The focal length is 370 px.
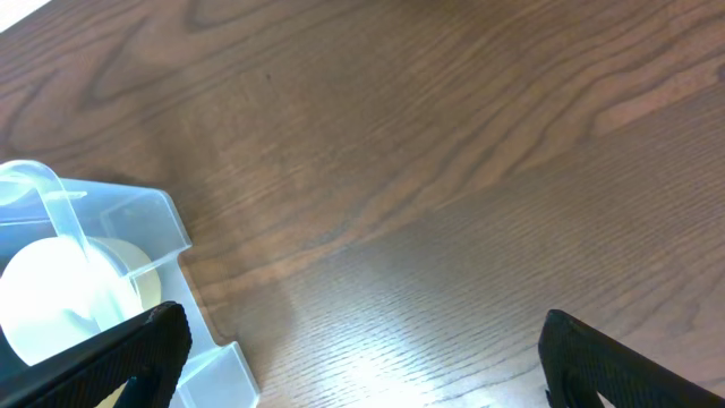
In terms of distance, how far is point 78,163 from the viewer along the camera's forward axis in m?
0.370

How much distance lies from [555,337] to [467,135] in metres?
0.253

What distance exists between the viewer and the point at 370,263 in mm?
336

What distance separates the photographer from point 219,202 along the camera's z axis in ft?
1.155

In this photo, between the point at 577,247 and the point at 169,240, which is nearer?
the point at 577,247

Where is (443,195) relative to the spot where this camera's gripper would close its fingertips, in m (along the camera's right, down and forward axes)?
(0.074, -0.041, 0.228)

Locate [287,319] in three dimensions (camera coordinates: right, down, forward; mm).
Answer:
(-69, 111, 350)

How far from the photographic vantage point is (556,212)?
311 millimetres

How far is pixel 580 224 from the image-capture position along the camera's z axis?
309 mm

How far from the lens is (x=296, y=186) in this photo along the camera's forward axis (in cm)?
34.1

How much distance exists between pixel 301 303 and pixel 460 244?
6.16 inches

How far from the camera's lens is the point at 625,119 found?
0.299 meters

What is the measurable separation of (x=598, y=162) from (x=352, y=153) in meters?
0.208

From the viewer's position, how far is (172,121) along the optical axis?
0.353 metres

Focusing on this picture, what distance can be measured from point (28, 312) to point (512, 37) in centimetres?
46.7

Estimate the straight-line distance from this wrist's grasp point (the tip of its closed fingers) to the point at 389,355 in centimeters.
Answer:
26.8

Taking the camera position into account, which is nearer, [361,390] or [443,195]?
[443,195]

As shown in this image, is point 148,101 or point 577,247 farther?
point 148,101

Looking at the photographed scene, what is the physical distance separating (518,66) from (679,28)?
0.124m

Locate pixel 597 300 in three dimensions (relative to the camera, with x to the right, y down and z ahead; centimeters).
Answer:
(20.4, 8.4, 31.1)

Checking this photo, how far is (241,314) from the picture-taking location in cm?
35.7

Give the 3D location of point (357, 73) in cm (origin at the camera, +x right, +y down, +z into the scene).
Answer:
(-0.2, -11.5, 32.6)

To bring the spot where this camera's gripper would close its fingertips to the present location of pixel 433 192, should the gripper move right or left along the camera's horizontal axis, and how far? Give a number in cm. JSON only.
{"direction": "right", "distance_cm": 6.5}

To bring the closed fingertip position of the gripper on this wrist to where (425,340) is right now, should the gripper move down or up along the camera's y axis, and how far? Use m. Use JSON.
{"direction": "down", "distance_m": 0.091}

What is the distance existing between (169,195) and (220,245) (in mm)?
71

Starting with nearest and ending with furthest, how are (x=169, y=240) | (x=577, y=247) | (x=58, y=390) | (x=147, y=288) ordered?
(x=58, y=390), (x=577, y=247), (x=147, y=288), (x=169, y=240)

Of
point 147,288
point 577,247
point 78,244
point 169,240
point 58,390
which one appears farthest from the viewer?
point 169,240
